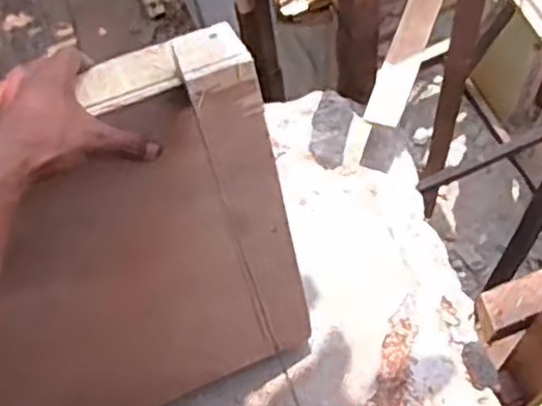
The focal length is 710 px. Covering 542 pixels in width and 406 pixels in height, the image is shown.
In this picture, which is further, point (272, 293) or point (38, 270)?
point (272, 293)

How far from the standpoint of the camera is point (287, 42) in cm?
211.9

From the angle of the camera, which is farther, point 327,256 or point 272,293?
point 327,256

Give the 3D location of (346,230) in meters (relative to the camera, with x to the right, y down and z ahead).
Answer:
(0.103, 0.038, 0.959)

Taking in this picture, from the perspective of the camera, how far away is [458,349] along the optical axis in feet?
3.075

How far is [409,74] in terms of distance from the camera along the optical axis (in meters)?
0.996

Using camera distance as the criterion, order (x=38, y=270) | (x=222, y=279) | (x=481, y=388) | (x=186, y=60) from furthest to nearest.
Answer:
(x=481, y=388) > (x=222, y=279) > (x=38, y=270) > (x=186, y=60)

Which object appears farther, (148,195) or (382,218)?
(382,218)

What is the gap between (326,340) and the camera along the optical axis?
0.899 m

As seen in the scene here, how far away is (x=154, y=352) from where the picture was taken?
29.93 inches

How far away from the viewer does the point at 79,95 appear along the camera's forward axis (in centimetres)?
58.4

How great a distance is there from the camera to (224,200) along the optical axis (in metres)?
0.673

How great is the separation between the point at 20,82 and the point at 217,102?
0.153m

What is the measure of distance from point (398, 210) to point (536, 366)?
27.4 cm

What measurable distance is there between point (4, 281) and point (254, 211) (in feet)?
0.769

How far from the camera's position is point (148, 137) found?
59.5 cm

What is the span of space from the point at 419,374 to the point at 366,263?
159mm

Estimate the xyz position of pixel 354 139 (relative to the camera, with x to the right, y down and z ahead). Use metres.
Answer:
(0.123, -0.093, 1.034)

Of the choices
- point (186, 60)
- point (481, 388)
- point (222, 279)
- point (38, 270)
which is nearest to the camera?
point (186, 60)

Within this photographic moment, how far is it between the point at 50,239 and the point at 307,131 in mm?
500

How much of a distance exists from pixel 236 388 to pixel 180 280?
8.19 inches

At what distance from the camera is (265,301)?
2.563 feet

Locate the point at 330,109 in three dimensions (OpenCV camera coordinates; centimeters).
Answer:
(9.1, -14.3, 109.0)
